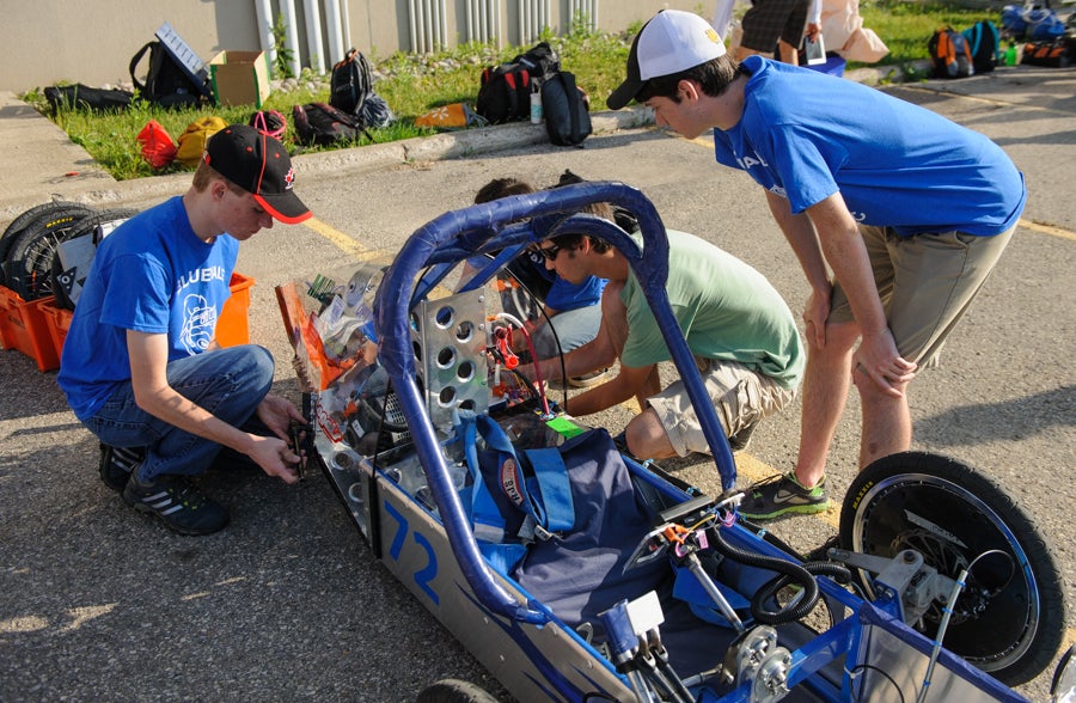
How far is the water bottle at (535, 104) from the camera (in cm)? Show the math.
Edges: (535, 78), (535, 124)
True span ~ 40.1 cm
Apparent span = 124 - 78 = 46 px
Focal length ~ 930 px
Distance = focal length * true span / apparent span = 930 * 40.1 / 46 = 810.7 cm
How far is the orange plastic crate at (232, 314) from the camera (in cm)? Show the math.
Edges: (237, 272), (232, 346)
True span ~ 32.9 cm
Apparent span = sqrt((237 - 232)**2 + (346 - 272)**2) = 74 px
Distance = focal length * true span / apparent span = 930 * 32.9 / 74 = 413.5 cm
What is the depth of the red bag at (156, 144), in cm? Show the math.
Edges: (142, 128), (171, 164)
True span ~ 33.7 cm
Apparent span = sqrt((171 - 142)**2 + (164 - 128)**2) = 46 px
Distance = focal length * true span / apparent span = 930 * 33.7 / 46 = 681.3 cm
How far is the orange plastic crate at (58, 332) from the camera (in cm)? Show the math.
Edges: (41, 303), (60, 359)
True span ~ 26.3 cm
Apparent span = sqrt((60 - 41)**2 + (359 - 303)**2) = 59 px
Distance = focal length * true span / apparent span = 930 * 26.3 / 59 = 414.6 cm
